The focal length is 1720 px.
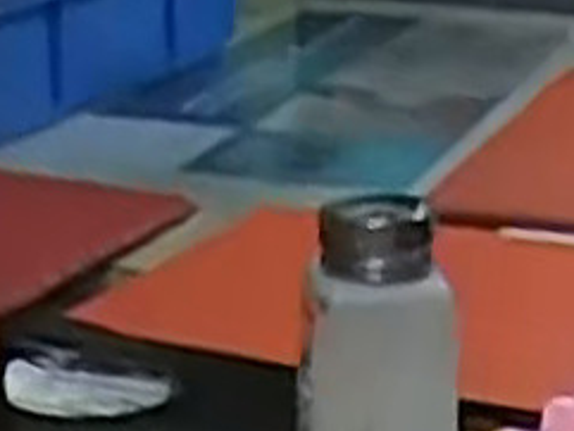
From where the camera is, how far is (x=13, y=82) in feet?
3.602

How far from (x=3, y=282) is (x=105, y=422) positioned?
291 mm

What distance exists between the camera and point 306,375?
1.923 ft

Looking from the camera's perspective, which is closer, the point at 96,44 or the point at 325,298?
the point at 325,298

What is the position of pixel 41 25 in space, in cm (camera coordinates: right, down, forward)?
(-15.9, -12.3, 111.8)

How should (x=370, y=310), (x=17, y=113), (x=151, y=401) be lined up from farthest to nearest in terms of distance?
(x=17, y=113), (x=151, y=401), (x=370, y=310)

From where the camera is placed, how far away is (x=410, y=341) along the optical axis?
582 mm

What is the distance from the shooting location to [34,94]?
1119 mm

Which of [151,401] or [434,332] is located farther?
[151,401]

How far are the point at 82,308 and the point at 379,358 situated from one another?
1.042 ft

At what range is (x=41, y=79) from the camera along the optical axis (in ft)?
3.693

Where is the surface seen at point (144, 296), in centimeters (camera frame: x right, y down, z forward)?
(-7.3, 4.1, 87.9)

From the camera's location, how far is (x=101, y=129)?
1143 mm

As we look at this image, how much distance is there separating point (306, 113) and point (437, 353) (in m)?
0.642

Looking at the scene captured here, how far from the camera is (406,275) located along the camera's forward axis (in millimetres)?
581

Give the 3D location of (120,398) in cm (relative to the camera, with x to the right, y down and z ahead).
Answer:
(-7.4, 8.2, 76.5)

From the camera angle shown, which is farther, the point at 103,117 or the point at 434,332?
the point at 103,117

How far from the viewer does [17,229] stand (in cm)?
100.4

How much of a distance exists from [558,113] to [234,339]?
356 millimetres

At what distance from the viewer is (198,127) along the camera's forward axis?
116.6 cm

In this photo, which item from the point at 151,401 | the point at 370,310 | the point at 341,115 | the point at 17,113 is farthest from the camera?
the point at 341,115

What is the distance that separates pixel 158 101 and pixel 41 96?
91 millimetres

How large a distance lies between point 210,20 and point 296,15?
0.845ft
